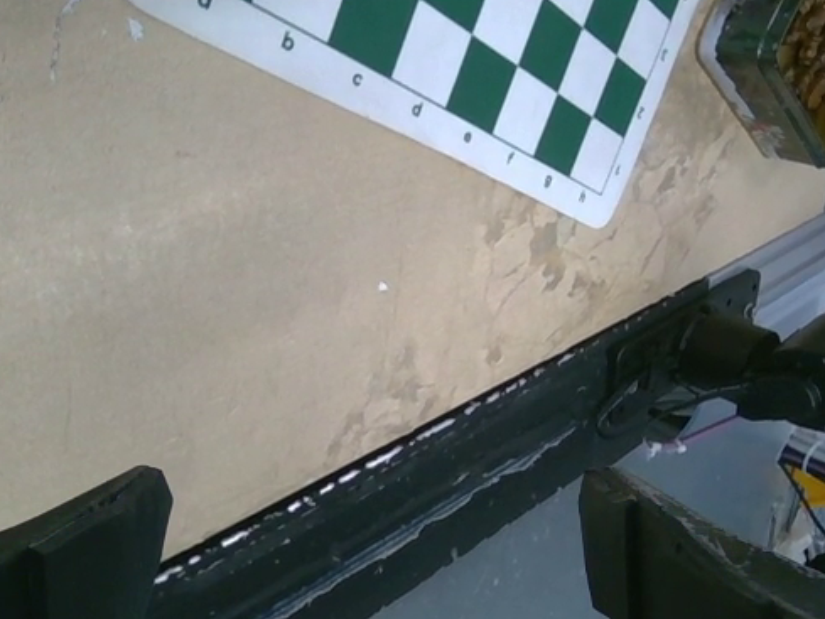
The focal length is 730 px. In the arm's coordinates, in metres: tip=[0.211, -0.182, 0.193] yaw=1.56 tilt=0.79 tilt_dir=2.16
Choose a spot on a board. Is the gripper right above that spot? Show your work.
Board: at (491, 48)
Spot straight below the gripper: (90, 273)
Gap right in the image ≈ 0.206 m
Gap up in the image ≈ 0.079 m
Image right, in the arm's axes = (cos(yaw), sin(yaw)) = (cos(1.56), sin(1.56)) = (0.011, 1.000)
Image up, in the arm's axes = (-sin(yaw), cos(yaw)) = (-1.000, 0.011)
Move = gap right · image right + gap up · image up = 0.206 · (0.011, 1.000) + 0.079 · (-1.000, 0.011) = (-0.077, 0.207) m
Goal = tip + move = (0.211, -0.182) + (-0.077, 0.207) = (0.134, 0.025) m
Distance to move = √((-0.077)² + 0.207²) = 0.221 m
Lined up (within 0.02 m)? 0.221 ≥ 0.02, so no
